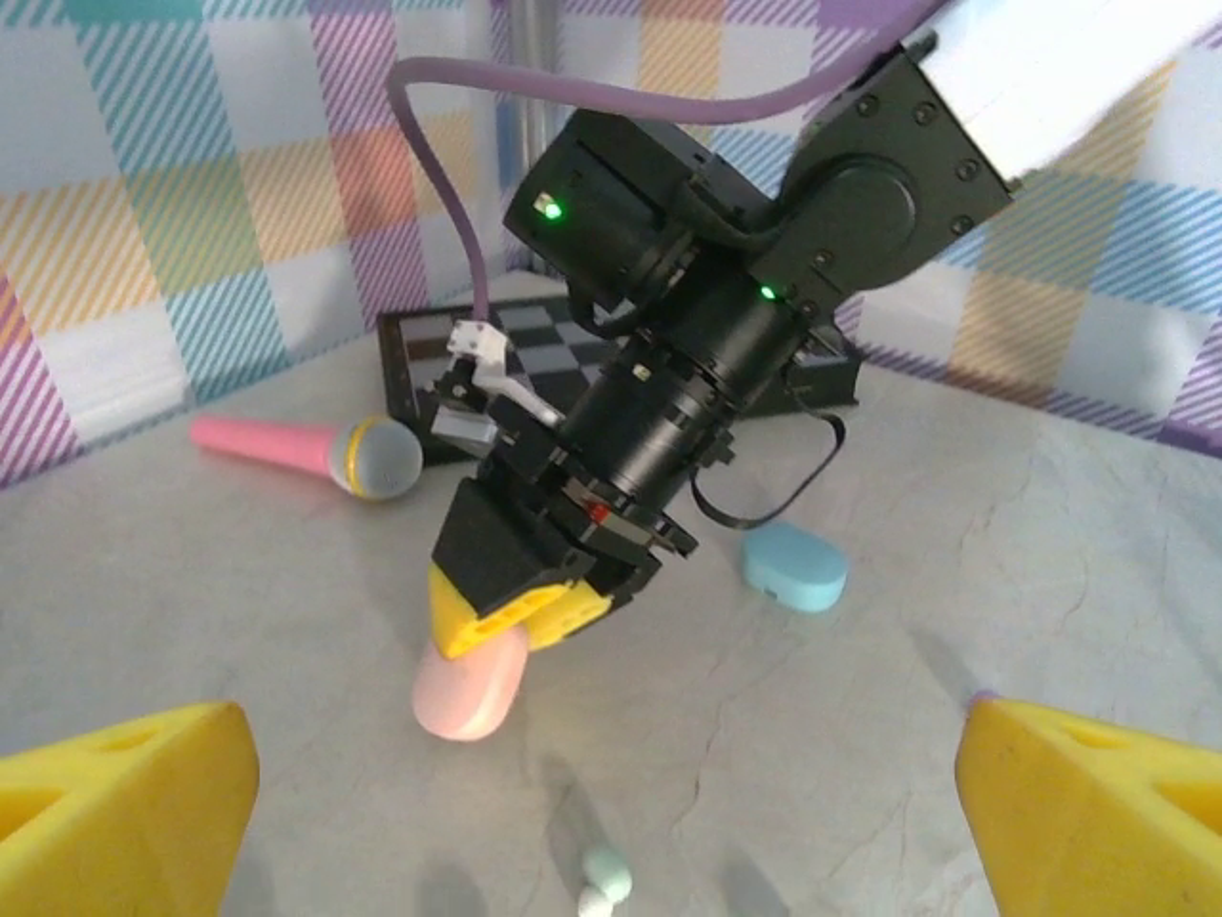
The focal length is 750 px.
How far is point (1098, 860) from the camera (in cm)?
6.9
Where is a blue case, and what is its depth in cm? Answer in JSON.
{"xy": [795, 568], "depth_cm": 39.5}
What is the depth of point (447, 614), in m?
0.30
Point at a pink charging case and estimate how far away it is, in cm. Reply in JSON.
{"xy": [470, 684], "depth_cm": 30.5}
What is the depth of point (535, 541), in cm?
28.8
